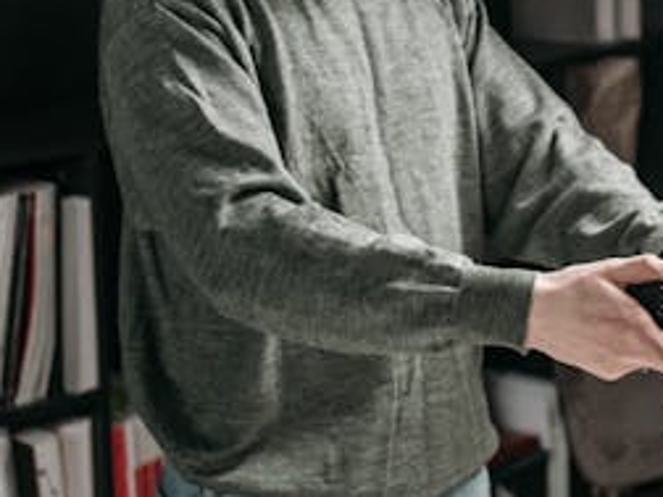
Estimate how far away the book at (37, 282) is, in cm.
242.8
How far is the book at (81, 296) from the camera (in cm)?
245.9
